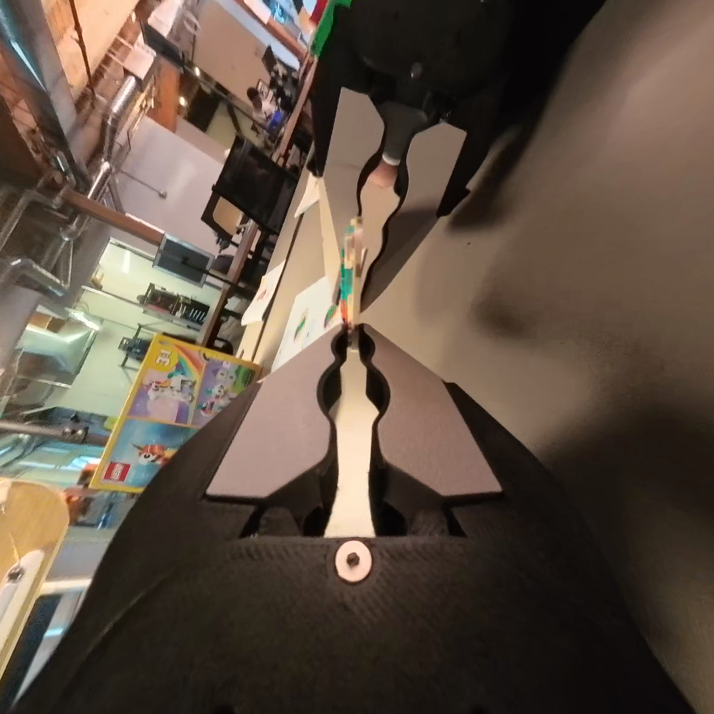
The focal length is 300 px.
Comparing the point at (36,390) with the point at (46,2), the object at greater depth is the point at (36,390).
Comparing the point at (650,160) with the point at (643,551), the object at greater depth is the point at (650,160).
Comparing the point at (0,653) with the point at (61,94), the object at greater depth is the point at (61,94).
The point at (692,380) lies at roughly 8.4cm from the camera.
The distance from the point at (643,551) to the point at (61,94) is 501.7cm.
